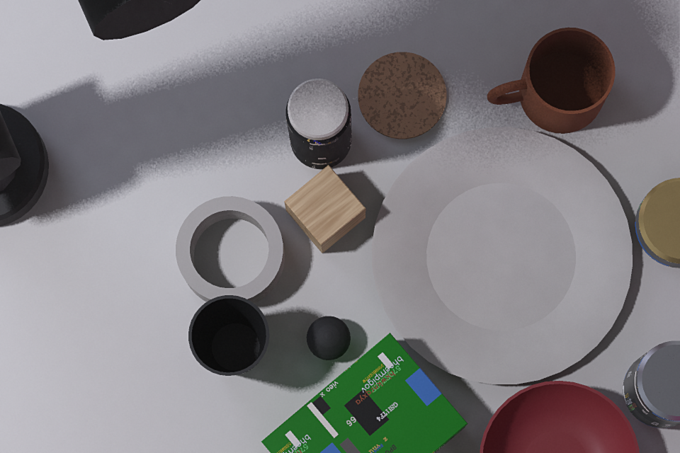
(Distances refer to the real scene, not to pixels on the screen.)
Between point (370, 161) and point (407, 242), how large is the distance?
0.298 feet

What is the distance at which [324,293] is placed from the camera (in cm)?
198.6

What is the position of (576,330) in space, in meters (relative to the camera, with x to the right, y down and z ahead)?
(0.229, 0.101, 1.965)

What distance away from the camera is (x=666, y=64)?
202.0cm

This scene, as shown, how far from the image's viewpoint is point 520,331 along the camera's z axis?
6.471 ft

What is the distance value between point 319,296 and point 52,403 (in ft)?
0.92

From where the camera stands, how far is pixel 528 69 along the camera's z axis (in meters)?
1.93

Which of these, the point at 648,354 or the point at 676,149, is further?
the point at 676,149

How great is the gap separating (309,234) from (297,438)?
0.20 metres

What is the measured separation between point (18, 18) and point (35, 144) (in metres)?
0.14

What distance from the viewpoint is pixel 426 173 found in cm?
199.0

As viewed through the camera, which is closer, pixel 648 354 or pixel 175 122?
pixel 648 354

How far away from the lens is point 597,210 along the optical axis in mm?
1984

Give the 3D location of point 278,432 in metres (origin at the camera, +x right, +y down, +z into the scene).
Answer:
(-0.058, 0.193, 1.899)

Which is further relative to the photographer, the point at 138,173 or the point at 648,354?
the point at 138,173

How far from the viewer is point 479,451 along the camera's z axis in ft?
6.28

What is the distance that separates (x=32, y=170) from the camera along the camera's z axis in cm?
197.3
